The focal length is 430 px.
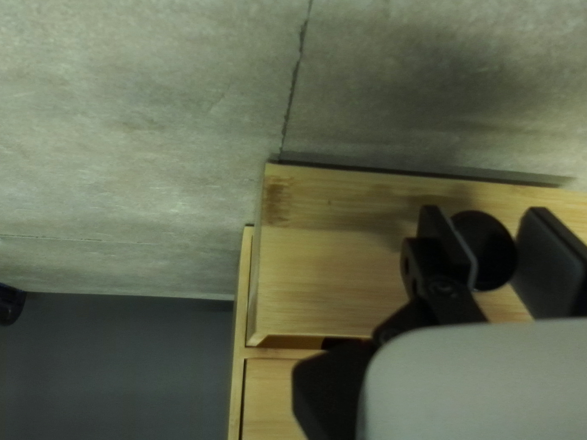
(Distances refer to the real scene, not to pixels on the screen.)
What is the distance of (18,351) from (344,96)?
65.8cm

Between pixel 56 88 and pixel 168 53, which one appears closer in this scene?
pixel 168 53

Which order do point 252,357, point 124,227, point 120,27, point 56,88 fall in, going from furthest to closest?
1. point 124,227
2. point 252,357
3. point 56,88
4. point 120,27

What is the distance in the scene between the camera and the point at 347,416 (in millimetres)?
89

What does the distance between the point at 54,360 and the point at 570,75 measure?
69.1cm

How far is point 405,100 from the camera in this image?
0.154m

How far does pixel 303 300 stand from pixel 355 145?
70 mm

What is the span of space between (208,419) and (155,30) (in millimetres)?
619

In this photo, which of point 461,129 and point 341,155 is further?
point 341,155

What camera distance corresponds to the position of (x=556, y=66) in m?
0.134

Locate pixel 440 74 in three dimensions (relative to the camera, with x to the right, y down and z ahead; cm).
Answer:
(4.7, -4.7, 14.0)

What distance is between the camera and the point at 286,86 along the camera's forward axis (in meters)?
0.148

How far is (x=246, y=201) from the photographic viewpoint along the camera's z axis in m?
0.252

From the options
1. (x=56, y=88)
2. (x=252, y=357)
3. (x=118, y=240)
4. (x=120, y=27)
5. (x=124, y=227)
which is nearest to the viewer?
(x=120, y=27)

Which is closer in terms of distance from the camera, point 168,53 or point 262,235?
point 168,53

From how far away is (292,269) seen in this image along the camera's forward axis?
0.166m

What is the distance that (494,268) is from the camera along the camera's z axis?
15.2cm

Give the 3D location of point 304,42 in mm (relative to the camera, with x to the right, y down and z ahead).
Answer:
(3, -52, 128)

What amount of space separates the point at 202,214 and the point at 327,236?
13.0cm

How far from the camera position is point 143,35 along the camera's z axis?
128mm

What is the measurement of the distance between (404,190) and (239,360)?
0.480 feet

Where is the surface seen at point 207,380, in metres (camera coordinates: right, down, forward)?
(-0.126, 0.236, 0.644)

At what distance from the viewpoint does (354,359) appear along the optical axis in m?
0.102
